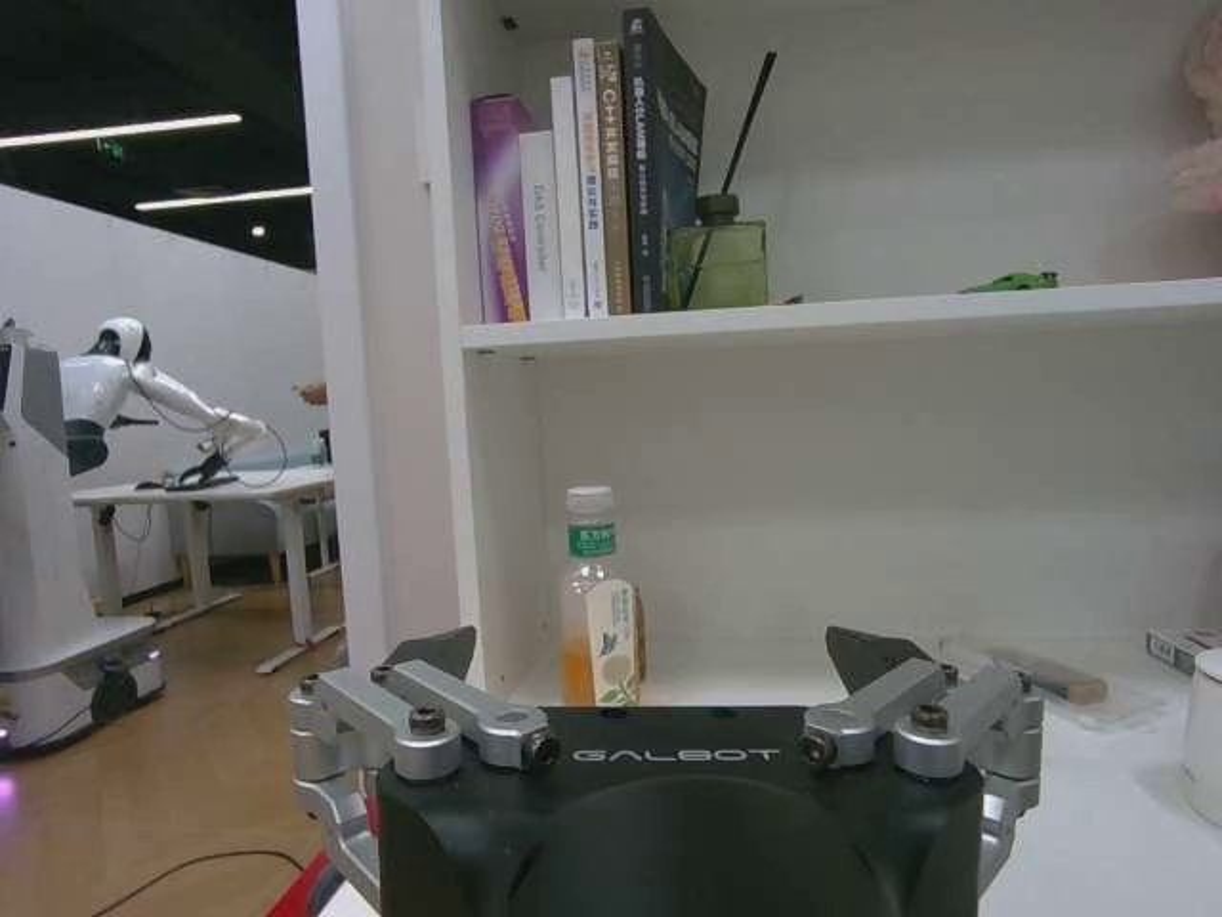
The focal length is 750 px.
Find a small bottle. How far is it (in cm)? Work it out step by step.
Position in the image: (600, 606)
Endpoints: (562, 596), (636, 596)
Span in the image = 636 − 562 = 74 px
Real span ≈ 6.4 cm
Distance = focal length × real span / span in the image = 750 × 6.4 / 74 = 64.9 cm
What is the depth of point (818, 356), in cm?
81.0
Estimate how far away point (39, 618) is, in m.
2.33
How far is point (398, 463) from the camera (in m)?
0.91
